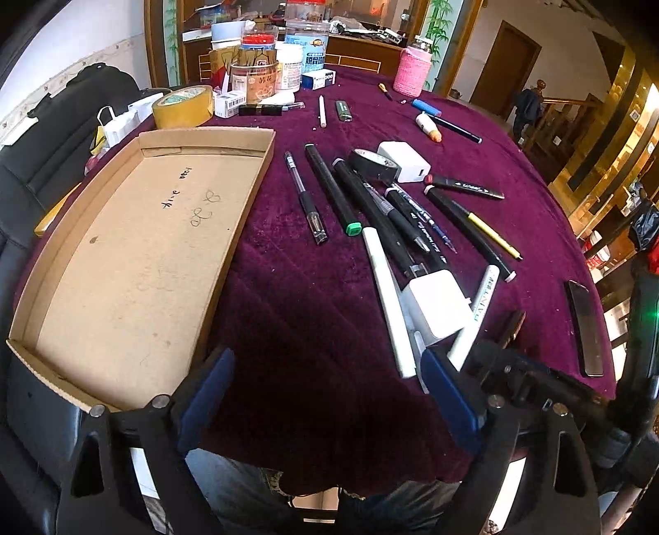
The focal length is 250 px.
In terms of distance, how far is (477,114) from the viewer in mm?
593

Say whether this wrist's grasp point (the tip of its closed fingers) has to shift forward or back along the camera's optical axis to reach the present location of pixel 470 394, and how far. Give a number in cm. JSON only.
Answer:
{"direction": "back", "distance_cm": 5.8}

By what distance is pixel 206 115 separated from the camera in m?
0.316

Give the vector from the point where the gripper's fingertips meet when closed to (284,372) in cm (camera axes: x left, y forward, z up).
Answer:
(2.8, 2.5, -2.8)

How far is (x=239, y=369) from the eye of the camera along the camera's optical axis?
0.151 metres

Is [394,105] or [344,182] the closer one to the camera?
[344,182]

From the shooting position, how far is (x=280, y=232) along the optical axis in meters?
0.221

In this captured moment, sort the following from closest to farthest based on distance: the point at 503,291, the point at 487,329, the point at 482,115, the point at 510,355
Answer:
the point at 510,355 < the point at 487,329 < the point at 503,291 < the point at 482,115

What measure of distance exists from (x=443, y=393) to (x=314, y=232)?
0.167m

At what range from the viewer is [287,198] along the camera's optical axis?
244 millimetres

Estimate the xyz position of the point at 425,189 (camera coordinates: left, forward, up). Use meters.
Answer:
(-0.116, 0.275, 0.105)

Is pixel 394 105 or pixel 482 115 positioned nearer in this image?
pixel 394 105

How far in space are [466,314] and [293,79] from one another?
1.634ft

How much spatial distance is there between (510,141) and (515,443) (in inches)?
32.25

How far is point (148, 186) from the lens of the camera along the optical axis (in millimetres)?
226

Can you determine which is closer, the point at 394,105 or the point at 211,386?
the point at 211,386

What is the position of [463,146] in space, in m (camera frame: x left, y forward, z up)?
(-0.267, 0.401, 0.259)

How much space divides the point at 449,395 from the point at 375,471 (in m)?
0.097

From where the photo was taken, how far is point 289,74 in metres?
0.365

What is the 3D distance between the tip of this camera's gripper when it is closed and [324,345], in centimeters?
4.1

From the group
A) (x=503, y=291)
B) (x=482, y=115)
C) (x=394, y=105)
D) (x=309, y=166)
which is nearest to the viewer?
(x=503, y=291)

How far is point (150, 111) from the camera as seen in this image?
2.332 feet

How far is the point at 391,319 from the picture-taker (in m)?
0.177

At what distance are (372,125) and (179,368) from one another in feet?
1.403

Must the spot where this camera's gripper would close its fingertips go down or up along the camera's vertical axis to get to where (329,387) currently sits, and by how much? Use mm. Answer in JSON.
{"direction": "down", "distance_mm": 38}

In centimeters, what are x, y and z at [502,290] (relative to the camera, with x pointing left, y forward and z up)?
(-18.6, 22.4, -1.5)

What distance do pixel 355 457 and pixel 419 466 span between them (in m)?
0.049
